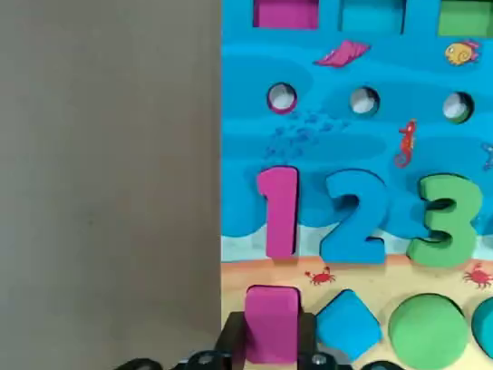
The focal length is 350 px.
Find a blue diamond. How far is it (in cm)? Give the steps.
Pixel: (348, 324)
Edge pixels: (326, 305), (365, 352)
Size in pixels = √((365 − 326)² + (352 − 305)²) = 61 px
Actual size ≈ 2.8 cm
Distance = focal length × actual size / size in pixels = 350 × 2.8 / 61 = 16.1 cm
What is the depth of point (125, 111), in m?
0.15
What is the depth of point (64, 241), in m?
0.16
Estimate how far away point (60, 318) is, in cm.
16.8
